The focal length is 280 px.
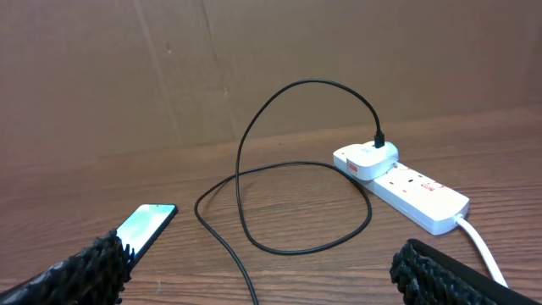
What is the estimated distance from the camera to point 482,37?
50.3 centimetres

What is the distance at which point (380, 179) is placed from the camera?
376 mm

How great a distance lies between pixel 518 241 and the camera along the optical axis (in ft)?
0.922

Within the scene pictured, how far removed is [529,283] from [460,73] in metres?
0.424

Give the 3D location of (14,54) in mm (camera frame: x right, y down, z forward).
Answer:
(-583, -222, 627)

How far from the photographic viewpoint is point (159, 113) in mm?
652

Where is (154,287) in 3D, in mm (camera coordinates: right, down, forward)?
(-132, 158, 316)

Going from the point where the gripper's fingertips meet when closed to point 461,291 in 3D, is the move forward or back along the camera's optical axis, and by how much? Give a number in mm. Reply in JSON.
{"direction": "back", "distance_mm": 27}

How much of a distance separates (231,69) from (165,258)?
1.294 feet

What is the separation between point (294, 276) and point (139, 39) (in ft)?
1.834

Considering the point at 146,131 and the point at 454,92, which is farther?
the point at 146,131

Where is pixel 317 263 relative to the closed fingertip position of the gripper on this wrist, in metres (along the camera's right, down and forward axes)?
(0.054, 0.090, 0.209)

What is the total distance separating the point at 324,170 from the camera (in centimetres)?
46.8

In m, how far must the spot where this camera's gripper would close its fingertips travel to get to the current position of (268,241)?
0.265

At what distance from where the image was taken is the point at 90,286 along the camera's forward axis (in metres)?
0.073

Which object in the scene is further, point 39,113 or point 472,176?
point 39,113

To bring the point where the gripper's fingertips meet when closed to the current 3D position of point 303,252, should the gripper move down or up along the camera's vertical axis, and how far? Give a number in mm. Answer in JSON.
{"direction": "down", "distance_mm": 83}

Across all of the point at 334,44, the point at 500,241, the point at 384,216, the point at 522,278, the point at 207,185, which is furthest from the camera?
the point at 334,44

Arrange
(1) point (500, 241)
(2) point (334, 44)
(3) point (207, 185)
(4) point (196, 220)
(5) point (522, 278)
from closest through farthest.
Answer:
1. (5) point (522, 278)
2. (1) point (500, 241)
3. (4) point (196, 220)
4. (3) point (207, 185)
5. (2) point (334, 44)

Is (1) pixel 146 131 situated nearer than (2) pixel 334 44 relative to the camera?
No

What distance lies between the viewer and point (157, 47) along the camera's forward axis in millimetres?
584

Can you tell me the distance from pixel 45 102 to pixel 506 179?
0.939 metres

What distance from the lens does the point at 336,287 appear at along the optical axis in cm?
27.4

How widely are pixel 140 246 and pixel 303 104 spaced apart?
0.411m

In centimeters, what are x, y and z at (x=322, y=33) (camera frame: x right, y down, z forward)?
(10.4, -22.9, 53.4)

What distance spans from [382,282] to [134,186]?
18.55 inches

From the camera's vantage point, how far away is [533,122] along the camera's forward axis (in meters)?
0.478
